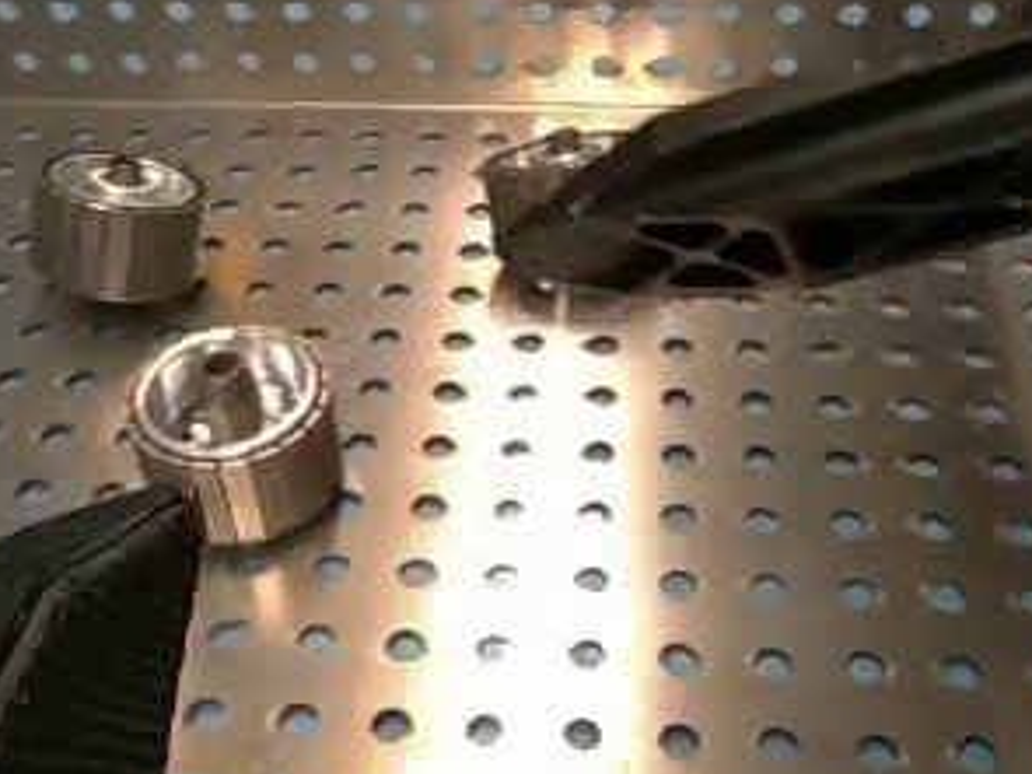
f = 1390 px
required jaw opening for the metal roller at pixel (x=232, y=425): 3.4 cm
